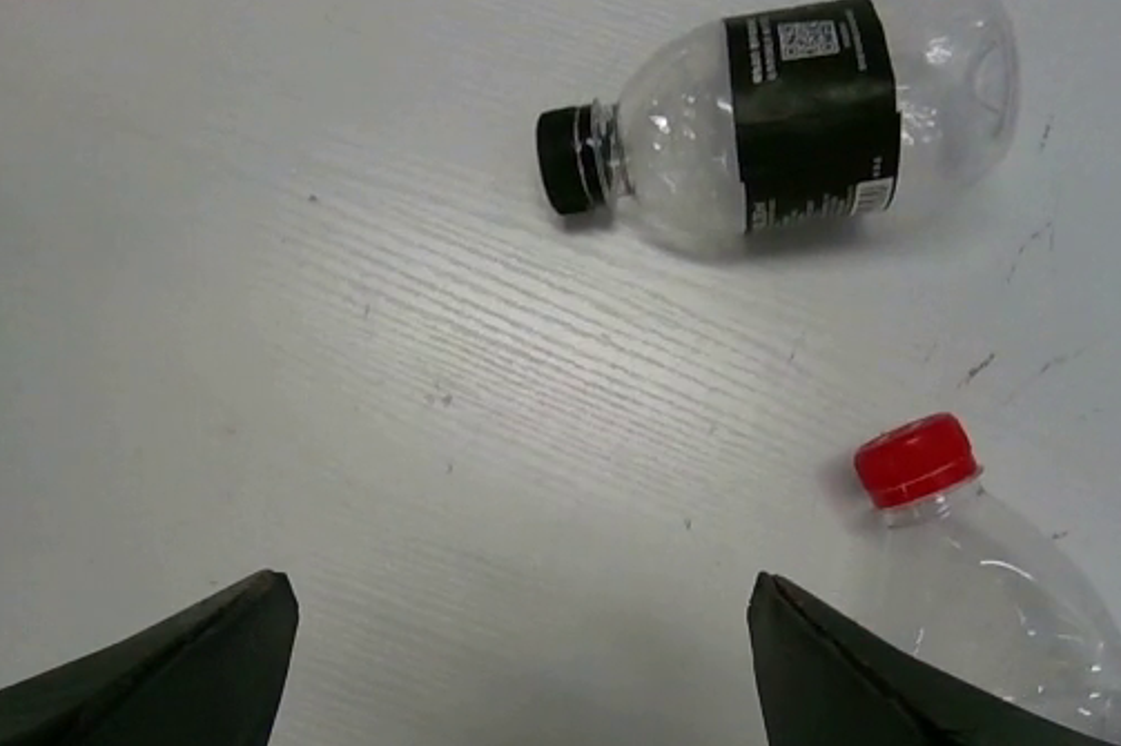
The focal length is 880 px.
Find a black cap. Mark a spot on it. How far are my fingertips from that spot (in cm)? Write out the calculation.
Where the fingertips would meet: pixel (520, 593), depth ≈ 14.9 cm
Black cap: pixel (569, 165), depth ≈ 26.8 cm
Ahead = object depth − fingertip depth = 26.8 − 14.9 = 11.9 cm
Right of the fingertips ≈ 1.0 cm
Down from the fingertips ≈ -11.9 cm
Distance = √(ahead² + right² + down²) = √(11.9² + 1.0² + (-11.9)²) = 16.9 cm
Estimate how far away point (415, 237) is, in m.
0.30
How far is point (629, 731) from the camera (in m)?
0.29
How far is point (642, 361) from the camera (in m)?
0.29
